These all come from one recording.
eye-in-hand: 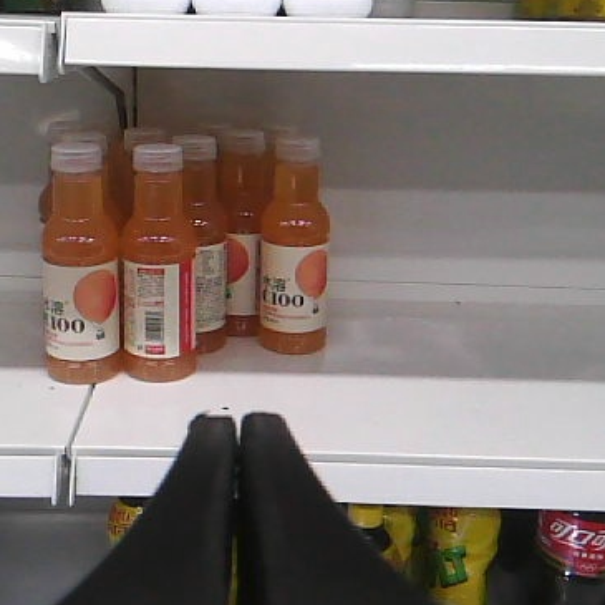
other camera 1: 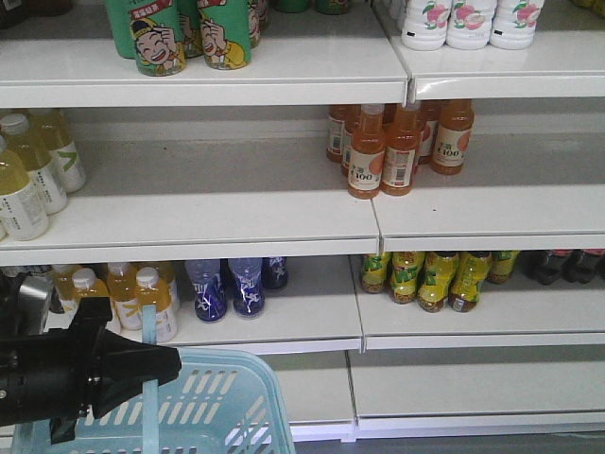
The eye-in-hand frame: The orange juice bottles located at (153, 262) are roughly 5.6 cm across.
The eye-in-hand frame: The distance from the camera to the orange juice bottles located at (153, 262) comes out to 66.0 cm.
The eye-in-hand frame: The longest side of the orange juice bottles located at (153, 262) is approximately 19.7 cm.
